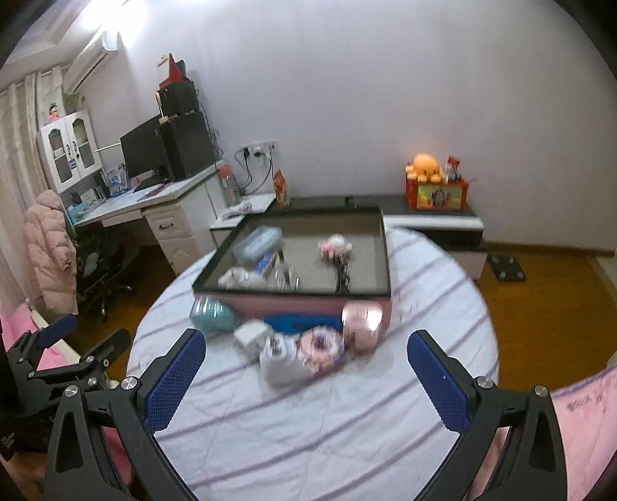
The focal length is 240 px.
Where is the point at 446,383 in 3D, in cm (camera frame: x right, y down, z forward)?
(5.0, 4.7, 6.7)

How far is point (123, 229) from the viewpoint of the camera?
6.449 ft

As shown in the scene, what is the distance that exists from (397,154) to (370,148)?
0.160 meters

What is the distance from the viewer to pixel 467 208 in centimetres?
112.5

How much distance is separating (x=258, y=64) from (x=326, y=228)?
3.963 ft

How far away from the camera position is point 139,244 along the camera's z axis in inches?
84.44

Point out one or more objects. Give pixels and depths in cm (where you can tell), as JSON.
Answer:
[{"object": "white plug", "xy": [253, 335], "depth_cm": 27.7}, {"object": "donut block model", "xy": [320, 345], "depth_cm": 26.1}, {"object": "clear plastic case", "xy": [256, 239]}, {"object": "rose-gold tin", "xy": [362, 324], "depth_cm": 24.3}, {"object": "pink wall", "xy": [293, 304], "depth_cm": 30.1}]

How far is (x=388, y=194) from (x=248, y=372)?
1342 mm

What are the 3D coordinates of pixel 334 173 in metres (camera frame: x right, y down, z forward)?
(0.155, -0.454, 1.383)

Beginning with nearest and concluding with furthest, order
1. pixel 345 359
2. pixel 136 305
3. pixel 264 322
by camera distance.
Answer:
pixel 345 359
pixel 264 322
pixel 136 305

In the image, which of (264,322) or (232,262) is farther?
(232,262)

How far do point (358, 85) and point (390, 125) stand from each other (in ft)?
0.924

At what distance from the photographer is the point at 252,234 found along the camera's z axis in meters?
0.474

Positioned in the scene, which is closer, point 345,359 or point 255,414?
point 255,414

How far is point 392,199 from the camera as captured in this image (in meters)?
1.309

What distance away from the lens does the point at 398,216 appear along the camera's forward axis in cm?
113.8

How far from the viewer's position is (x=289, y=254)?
44.9 cm

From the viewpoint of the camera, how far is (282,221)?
503mm
